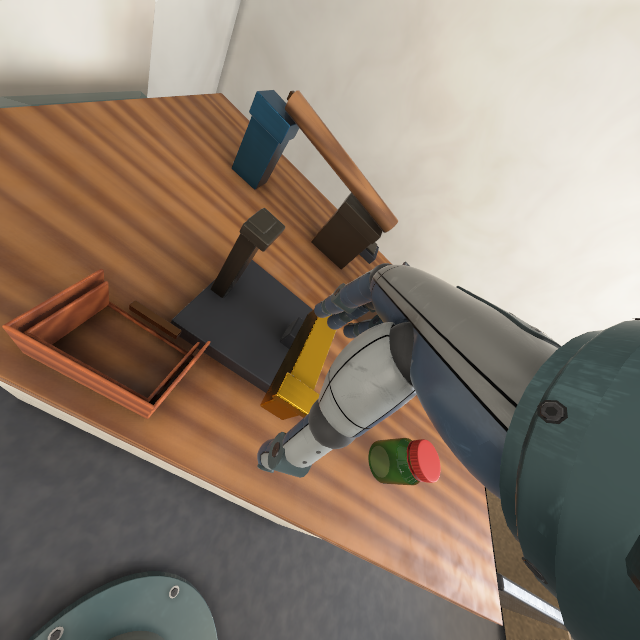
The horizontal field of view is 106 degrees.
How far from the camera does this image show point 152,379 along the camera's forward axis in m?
0.27

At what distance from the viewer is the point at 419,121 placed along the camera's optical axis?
1.45 meters

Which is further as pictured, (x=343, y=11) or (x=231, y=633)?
(x=343, y=11)

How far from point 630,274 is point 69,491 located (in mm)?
3098

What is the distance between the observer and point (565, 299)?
1882 mm

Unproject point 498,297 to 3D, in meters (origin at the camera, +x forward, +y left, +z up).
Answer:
(2.038, -1.508, 0.190)

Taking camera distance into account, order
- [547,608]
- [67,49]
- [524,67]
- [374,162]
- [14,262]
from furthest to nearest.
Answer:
[374,162] > [524,67] > [547,608] > [67,49] > [14,262]

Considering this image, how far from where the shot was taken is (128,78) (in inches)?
19.30

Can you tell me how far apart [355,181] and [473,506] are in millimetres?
690

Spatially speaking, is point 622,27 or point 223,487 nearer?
point 223,487

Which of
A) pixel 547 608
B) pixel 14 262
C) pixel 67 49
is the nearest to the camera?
pixel 14 262

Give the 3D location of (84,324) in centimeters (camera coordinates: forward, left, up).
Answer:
(25.0, 24.5, -0.5)

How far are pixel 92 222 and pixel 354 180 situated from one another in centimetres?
40.2

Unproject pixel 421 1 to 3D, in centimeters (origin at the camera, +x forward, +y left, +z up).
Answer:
(116.1, -48.9, 153.3)

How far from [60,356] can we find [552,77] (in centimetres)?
208.4

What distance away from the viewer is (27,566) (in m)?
0.61

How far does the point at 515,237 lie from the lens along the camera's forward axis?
1.70m

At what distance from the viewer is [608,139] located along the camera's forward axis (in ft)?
4.17

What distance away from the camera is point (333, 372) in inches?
3.66

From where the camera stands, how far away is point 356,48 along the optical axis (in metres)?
1.33

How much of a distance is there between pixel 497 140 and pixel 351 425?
6.508ft

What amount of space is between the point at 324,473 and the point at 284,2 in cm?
215.8
